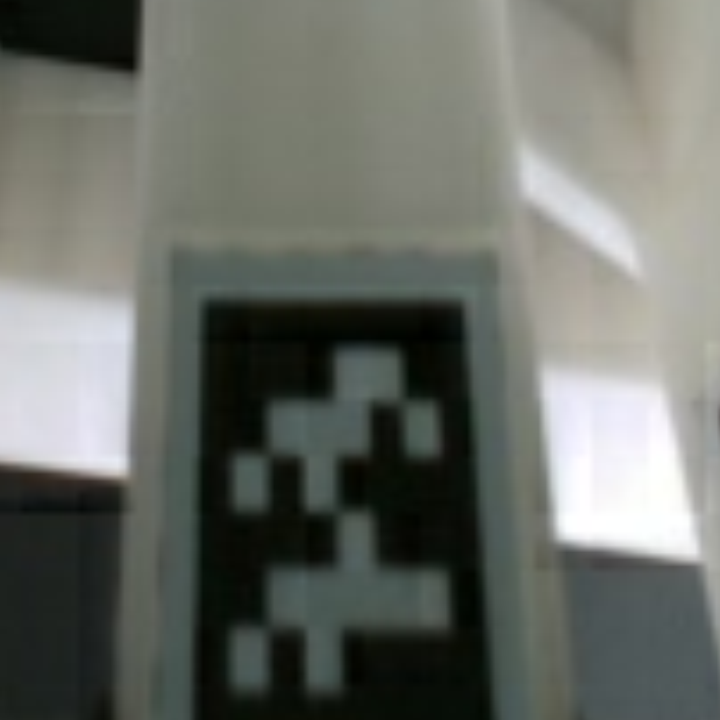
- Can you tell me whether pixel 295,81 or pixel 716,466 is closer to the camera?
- Pixel 295,81.
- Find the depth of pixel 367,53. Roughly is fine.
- 9 cm.
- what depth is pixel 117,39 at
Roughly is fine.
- 17 cm.
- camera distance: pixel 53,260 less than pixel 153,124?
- No.
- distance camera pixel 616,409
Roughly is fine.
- 16 cm.
